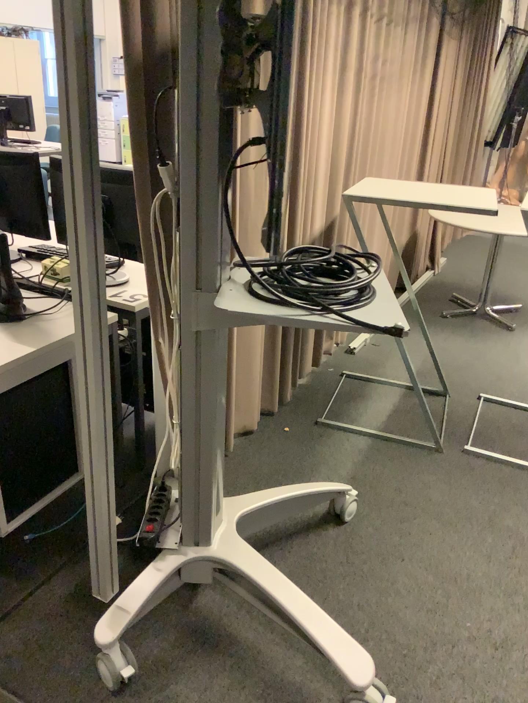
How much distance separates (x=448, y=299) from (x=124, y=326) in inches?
128

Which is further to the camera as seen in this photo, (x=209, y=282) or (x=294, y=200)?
(x=294, y=200)

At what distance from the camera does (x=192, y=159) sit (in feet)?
4.20

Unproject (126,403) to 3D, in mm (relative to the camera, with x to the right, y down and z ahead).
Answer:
(-564, 248, 2418)

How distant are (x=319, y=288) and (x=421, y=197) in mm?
1258

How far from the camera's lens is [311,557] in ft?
6.60

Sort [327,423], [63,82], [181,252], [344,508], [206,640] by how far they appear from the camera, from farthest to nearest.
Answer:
[327,423] > [344,508] > [206,640] > [181,252] > [63,82]

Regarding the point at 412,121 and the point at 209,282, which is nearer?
the point at 209,282

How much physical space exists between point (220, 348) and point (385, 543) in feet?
3.55

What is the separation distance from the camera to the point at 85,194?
1106mm

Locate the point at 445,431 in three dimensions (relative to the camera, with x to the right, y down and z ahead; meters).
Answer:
(0.88, 0.42, 2.80)

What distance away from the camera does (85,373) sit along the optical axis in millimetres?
1297

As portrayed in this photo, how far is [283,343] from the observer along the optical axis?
288 centimetres

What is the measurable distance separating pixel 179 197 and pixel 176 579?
1081 millimetres

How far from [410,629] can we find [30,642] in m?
1.11

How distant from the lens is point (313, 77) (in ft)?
7.99

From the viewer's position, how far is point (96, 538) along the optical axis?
1461 mm

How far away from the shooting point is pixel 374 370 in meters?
3.34

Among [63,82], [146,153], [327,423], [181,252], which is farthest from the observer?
[327,423]

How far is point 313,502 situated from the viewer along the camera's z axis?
2100 millimetres

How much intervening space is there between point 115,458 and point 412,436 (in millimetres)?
1358

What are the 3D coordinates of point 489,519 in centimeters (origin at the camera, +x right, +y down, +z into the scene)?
(87, 67, 224)

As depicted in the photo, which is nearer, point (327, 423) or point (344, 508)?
point (344, 508)
